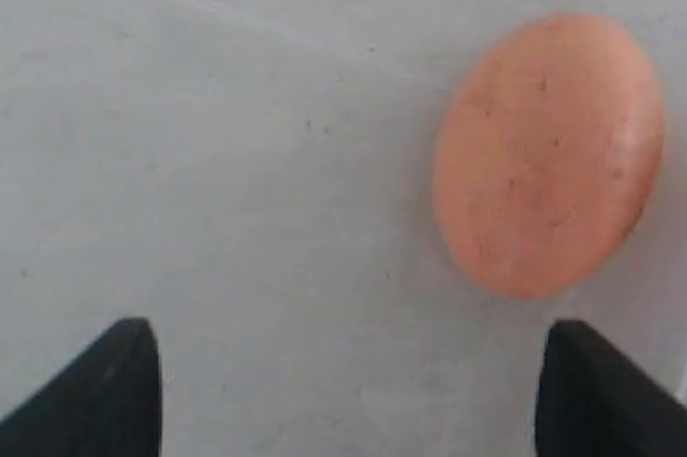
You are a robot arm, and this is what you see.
* **est. length of the brown egg at (549, 141) (inches):** 2
* **the brown egg at (549, 141) camera depth (inches):** 6
